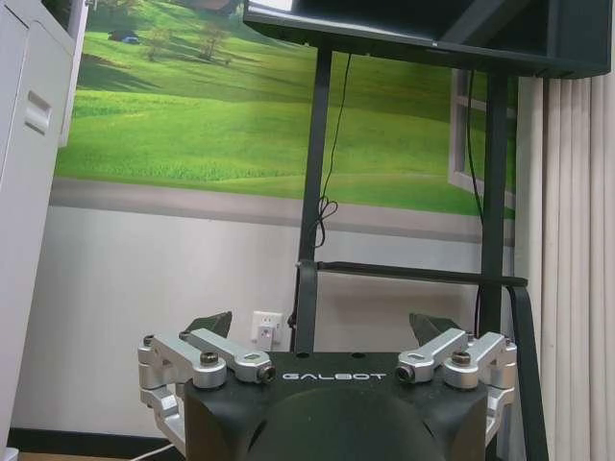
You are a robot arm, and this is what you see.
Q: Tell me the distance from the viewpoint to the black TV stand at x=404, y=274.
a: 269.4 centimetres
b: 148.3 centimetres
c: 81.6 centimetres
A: c
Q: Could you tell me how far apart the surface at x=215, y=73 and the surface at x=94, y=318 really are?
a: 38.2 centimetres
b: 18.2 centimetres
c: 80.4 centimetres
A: c
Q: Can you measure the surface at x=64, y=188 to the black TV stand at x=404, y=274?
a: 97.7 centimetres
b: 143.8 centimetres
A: a
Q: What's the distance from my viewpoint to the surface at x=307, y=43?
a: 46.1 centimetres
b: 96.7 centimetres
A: b
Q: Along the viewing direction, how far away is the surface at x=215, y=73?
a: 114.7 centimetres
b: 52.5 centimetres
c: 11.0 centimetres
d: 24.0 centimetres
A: a
